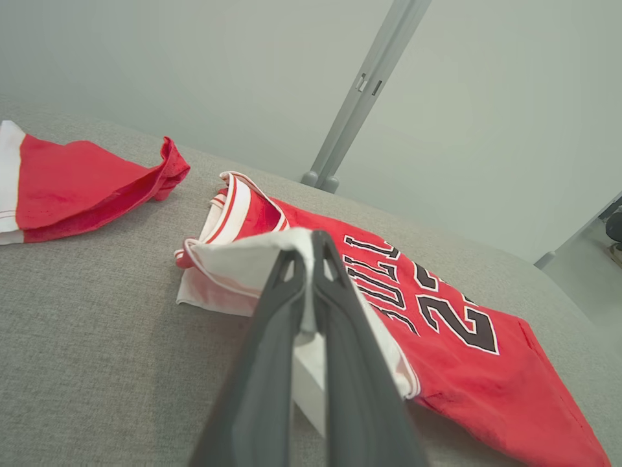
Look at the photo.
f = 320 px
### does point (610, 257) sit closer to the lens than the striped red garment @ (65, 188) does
no

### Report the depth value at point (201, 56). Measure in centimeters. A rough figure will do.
53

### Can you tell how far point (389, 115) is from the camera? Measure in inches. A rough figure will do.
26

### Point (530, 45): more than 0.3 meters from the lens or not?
yes

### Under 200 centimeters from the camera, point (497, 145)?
yes

